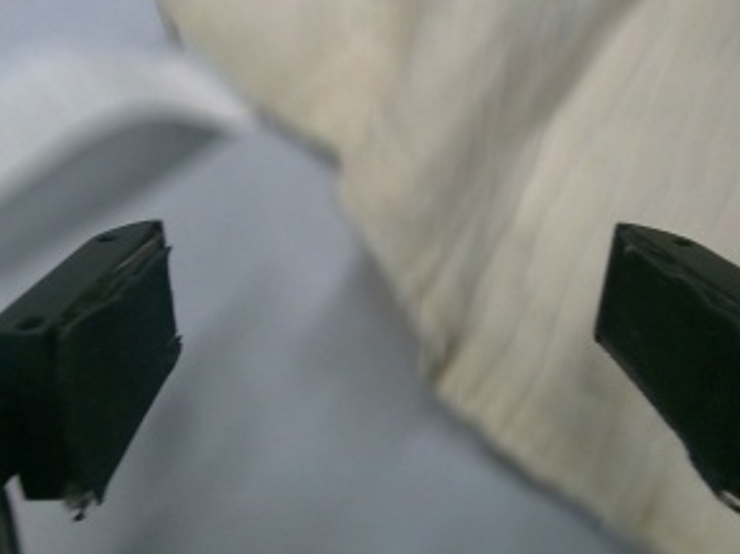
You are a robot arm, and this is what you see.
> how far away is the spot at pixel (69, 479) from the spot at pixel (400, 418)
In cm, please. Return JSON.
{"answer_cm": 6.6}
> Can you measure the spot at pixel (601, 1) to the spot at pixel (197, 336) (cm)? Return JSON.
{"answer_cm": 15.1}
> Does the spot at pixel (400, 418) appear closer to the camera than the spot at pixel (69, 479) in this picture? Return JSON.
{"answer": false}
